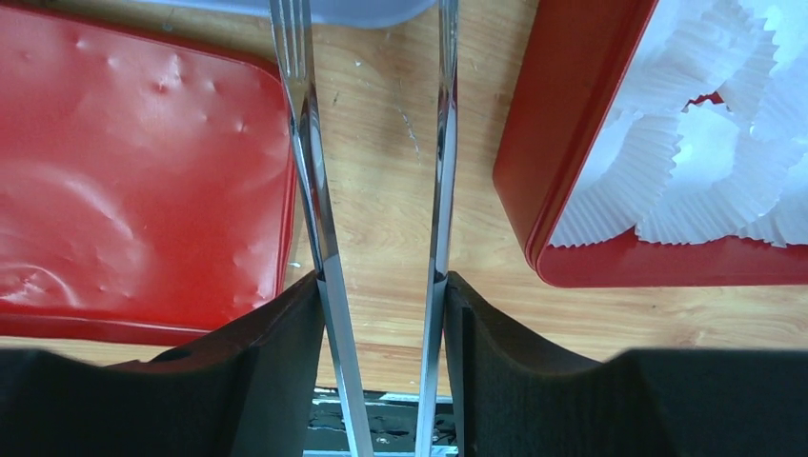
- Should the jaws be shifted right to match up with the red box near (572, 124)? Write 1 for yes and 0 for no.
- 1
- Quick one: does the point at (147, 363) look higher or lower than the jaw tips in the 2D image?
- Lower.
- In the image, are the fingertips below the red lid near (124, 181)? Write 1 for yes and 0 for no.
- 1.
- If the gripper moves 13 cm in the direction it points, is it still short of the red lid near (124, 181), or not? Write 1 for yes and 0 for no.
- 0
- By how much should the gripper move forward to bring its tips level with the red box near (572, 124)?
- 2.9 cm.
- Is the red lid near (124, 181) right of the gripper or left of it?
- Left.
